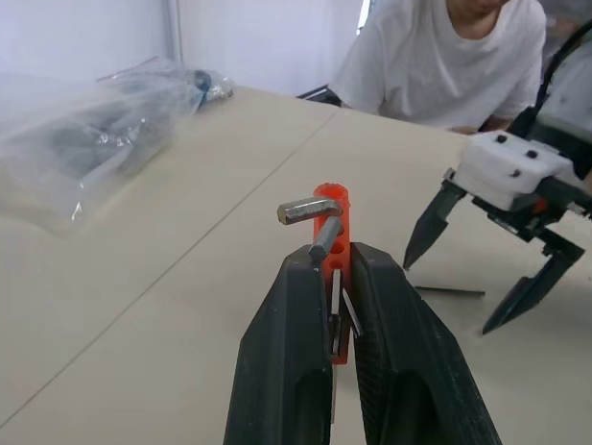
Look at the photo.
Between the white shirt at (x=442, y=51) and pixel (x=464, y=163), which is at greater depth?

Ranking the white shirt at (x=442, y=51) and pixel (x=464, y=163) by depth, the farther comes out as the white shirt at (x=442, y=51).

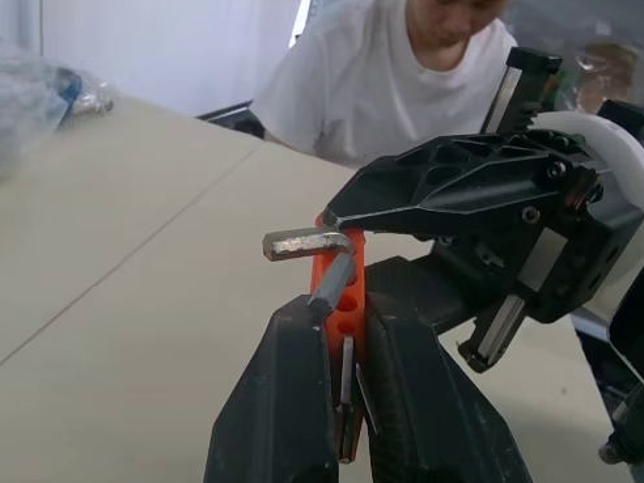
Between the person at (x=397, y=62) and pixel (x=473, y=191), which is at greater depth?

Ranking the person at (x=397, y=62) and pixel (x=473, y=191) by depth, the farther comes out as the person at (x=397, y=62).

